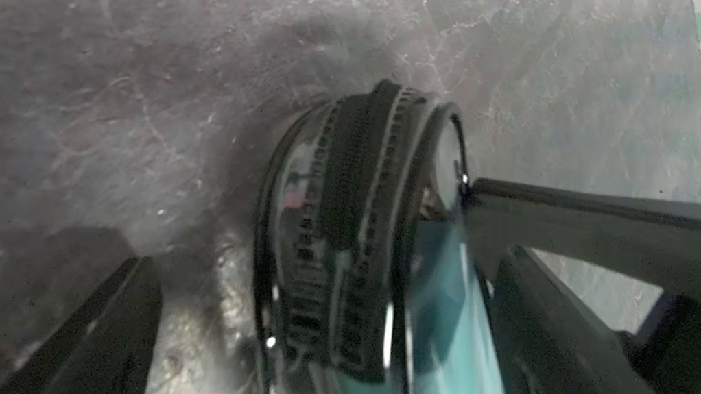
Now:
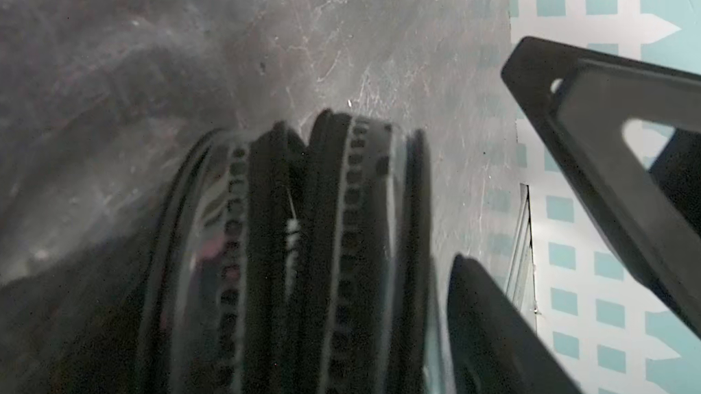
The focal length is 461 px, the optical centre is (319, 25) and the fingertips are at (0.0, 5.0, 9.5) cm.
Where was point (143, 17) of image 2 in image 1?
[305, 37]
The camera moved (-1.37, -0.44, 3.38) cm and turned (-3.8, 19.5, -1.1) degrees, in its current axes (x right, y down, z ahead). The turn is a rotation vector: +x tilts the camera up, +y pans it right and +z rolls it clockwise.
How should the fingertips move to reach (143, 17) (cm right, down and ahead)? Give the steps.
Same point in image 1: (305, 37)
Lens distortion: small, but non-square pixels can throw off triangulation
Depth ≈ 9.1 cm
Right of the camera = (x − centre x) × depth ÷ focal length = (143 − 319) × 9.1 ÷ 461 = -3.5 cm
Down from the camera = (y − centre y) × depth ÷ focal length = (17 − 25) × 9.1 ÷ 461 = -0.2 cm
Offset = (right, down, depth) − fingertips = (-3.5, -0.2, 9.1) − (0.0, 5.0, 9.5) = (-3.5, -5.2, -0.4) cm
Would the fingertips close on that exact spot? no
